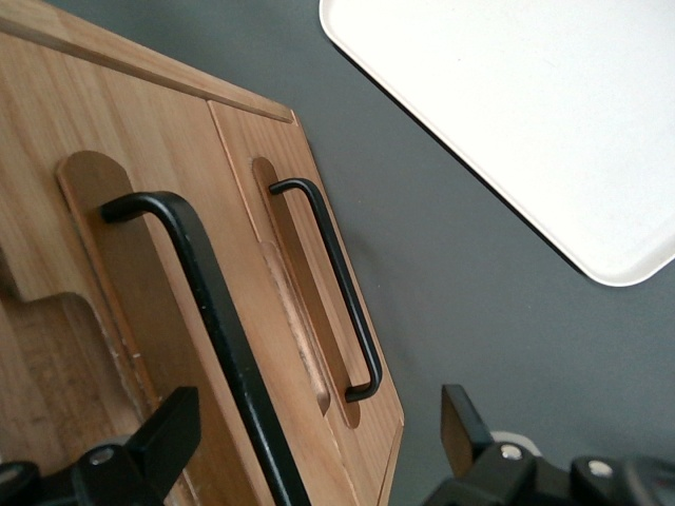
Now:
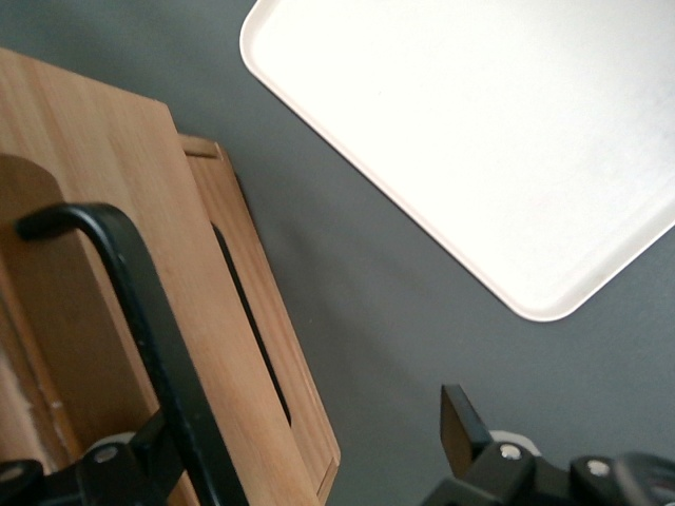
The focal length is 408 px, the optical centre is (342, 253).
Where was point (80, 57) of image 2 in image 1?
[156, 25]
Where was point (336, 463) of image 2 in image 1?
[402, 423]
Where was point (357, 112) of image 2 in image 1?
[435, 78]
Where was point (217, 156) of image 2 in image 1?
[293, 122]
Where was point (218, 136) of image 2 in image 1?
[293, 103]
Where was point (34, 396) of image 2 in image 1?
moved
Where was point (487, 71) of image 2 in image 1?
[572, 35]
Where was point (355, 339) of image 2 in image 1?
[424, 304]
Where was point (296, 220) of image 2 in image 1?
[369, 186]
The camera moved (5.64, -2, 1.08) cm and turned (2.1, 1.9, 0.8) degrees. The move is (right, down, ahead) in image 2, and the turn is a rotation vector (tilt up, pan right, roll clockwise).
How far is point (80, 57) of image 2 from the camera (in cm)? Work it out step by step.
Match in image 1: (156, 25)
Lens distortion: small
With the camera's turn undone = (156, 25) rotated by (-2.1, -1.9, -0.8) degrees = (140, 44)
Disparity in x = 140 - 80 = 60 px
Pixels from centre = 140 - 342 = -202 px
Depth = (focal length * move right - pixels from centre * move ahead) / disparity = (408 * 5.64 - (-202) * 1.08) / 60 = (2301.12 - (-218.16)) / 60 = 2519.28 / 60 = 42.0 cm
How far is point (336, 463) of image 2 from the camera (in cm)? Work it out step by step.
Match in image 1: (402, 423)
Lens distortion: small
With the camera's turn undone = (402, 423) rotated by (-2.1, -1.9, -0.8) degrees = (392, 439)
Disparity in x = 392 - 336 = 56 px
Pixels from centre = 392 - 342 = 50 px
Depth = (focal length * move right - pixels from centre * move ahead) / disparity = (408 * 5.64 - 50 * 1.08) / 56 = (2301.12 - 54) / 56 = 2247.12 / 56 = 40.1 cm
